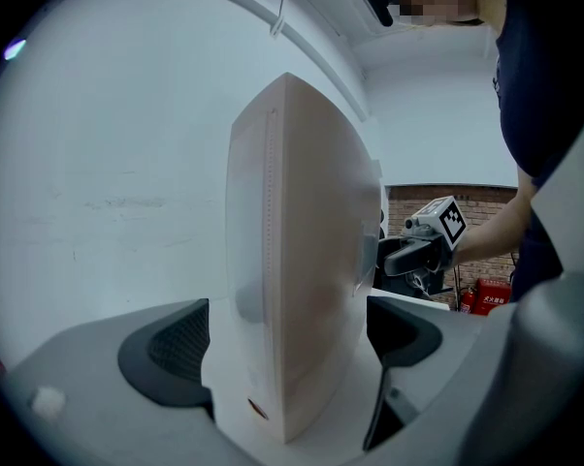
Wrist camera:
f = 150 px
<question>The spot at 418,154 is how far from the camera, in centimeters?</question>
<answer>110 cm</answer>
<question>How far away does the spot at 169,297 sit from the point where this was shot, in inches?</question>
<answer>12 in</answer>
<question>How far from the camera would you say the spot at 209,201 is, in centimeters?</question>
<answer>37 cm</answer>
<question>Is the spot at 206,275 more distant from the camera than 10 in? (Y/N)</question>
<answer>Y</answer>
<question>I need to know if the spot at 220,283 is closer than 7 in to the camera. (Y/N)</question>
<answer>N</answer>
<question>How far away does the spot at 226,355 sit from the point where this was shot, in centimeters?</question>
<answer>23 cm</answer>
